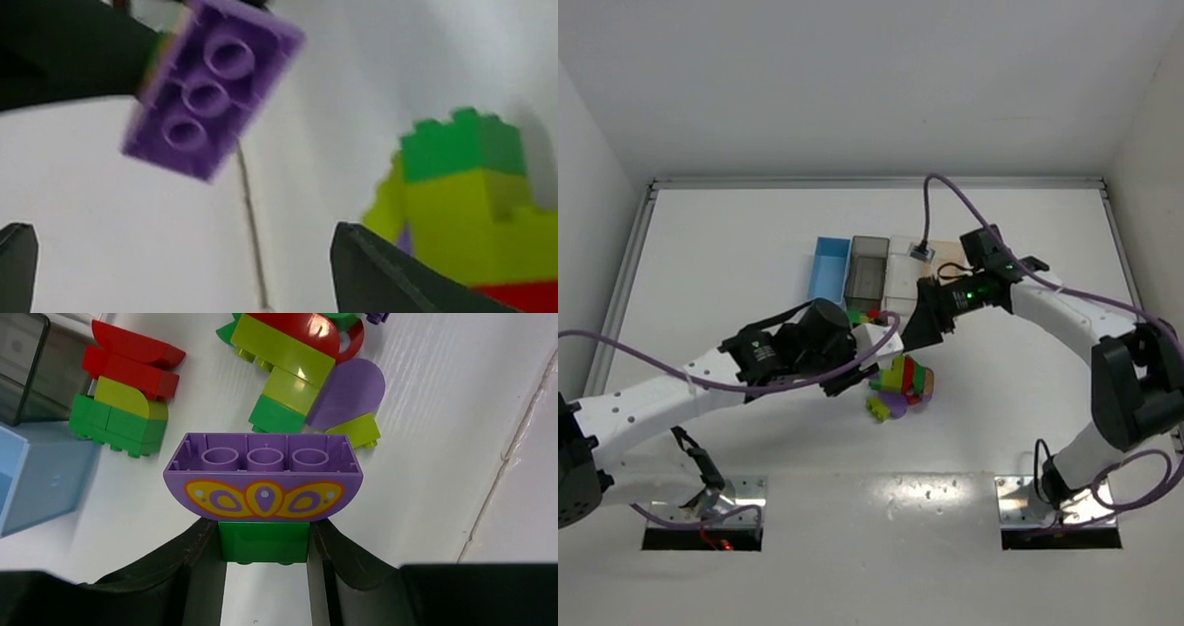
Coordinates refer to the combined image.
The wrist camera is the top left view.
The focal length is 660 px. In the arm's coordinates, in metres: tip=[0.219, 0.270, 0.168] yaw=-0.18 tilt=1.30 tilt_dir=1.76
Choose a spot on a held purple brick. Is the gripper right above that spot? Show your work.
Held purple brick: at (212, 82)
Where the gripper would land: (467, 263)
Offset right in the picture ~ -0.016 m
Offset up in the picture ~ 0.047 m
Picture right, in the arm's axes = (cos(yaw), sin(yaw)) = (cos(-0.18), sin(-0.18)) = (0.984, -0.179)
Picture up, in the arm's axes = (-sin(yaw), cos(yaw)) = (0.179, 0.984)
Move = offset right * picture right + offset up * picture up = -0.016 * (0.984, -0.179) + 0.047 * (0.179, 0.984) = (-0.007, 0.049) m
Goal = tip + move = (0.219, 0.270) + (-0.007, 0.049) = (0.212, 0.319) m
Length of the move = sqrt((-0.007)**2 + 0.049**2) = 0.049 m
Lined up (within 0.02 m)? 0.049 >= 0.02, so no
